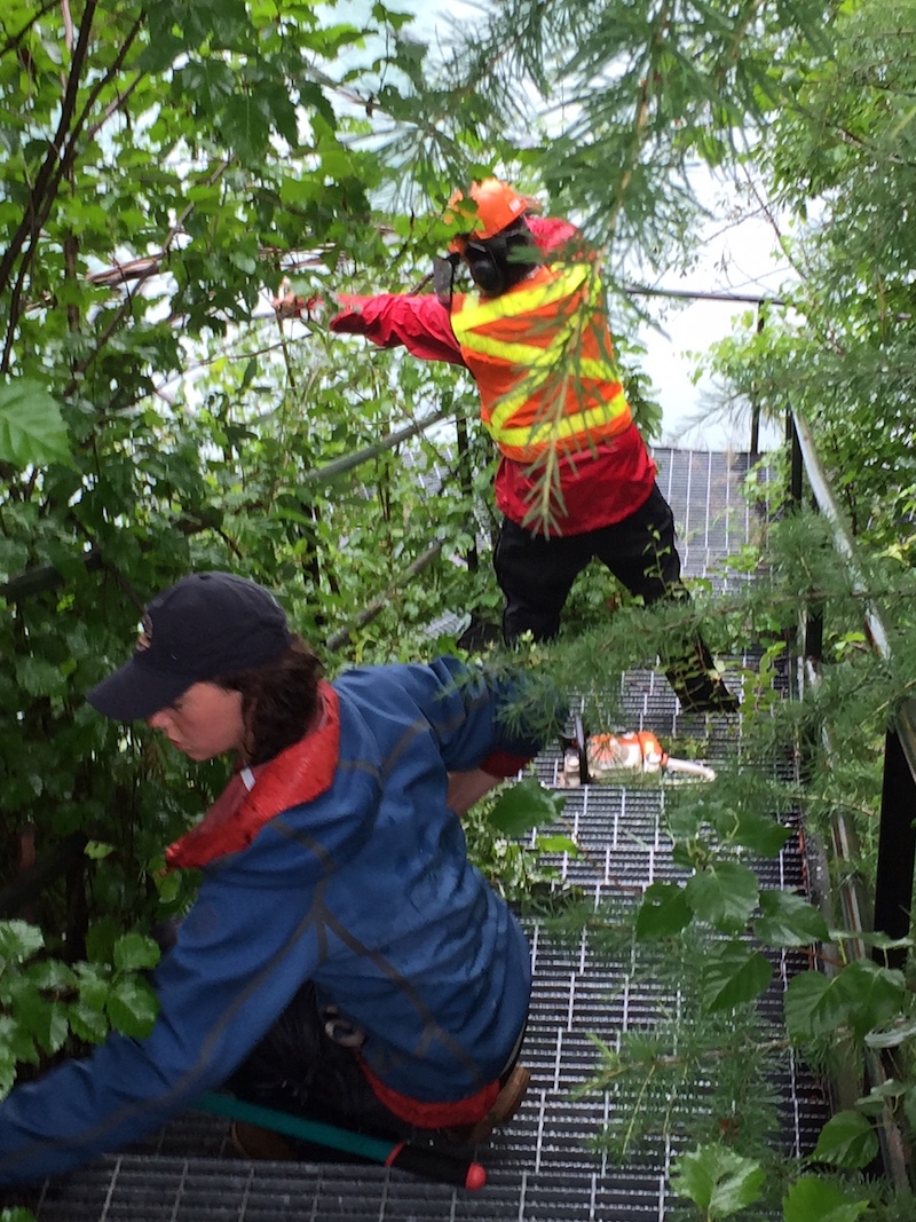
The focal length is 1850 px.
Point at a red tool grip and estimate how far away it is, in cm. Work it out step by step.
Location: (437, 1166)
Edge pixels: (389, 1153), (486, 1180)
Span in the image = √((486 − 389)² + (1180 − 1153)²) = 101 px
Physical span ≈ 16.7 cm
Depth = focal length × physical span / span in the image = 1850 × 16.7 / 101 = 305.9 cm
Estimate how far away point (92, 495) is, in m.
2.846
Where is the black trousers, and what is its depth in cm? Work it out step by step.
Location: (569, 554)
Edge pixels: (500, 589), (672, 541)
Span in the image = √((672 − 500)² + (589 − 541)²) = 179 px
Physical span ≈ 43.2 cm
Depth = focal length × physical span / span in the image = 1850 × 43.2 / 179 = 446.5 cm
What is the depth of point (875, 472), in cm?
438.6
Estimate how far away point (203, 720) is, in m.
2.926
